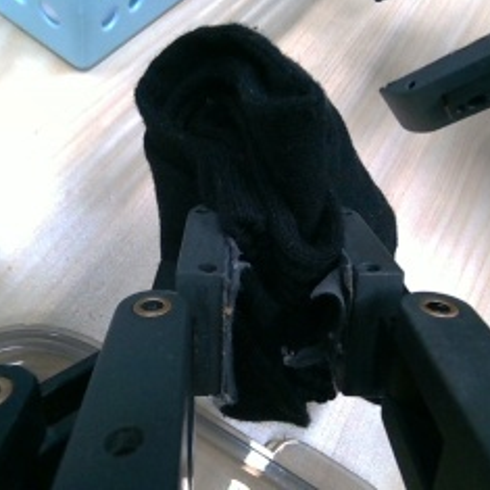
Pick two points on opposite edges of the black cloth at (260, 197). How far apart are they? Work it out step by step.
Real span ~ 6.7 cm
Edges: (192, 31), (321, 343)
Apparent span = sqrt((321 - 192)**2 + (343 - 31)**2) = 338 px
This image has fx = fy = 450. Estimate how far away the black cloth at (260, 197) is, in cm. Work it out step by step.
Distance from the camera = focal length * real span / apparent span = 450 * 6.7 / 338 = 8.9 cm
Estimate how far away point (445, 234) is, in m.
0.20
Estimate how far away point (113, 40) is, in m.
0.18
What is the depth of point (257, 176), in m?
0.09
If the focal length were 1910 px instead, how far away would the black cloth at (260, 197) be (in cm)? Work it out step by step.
Distance from the camera = focal length * real span / apparent span = 1910 * 6.7 / 338 = 37.9 cm
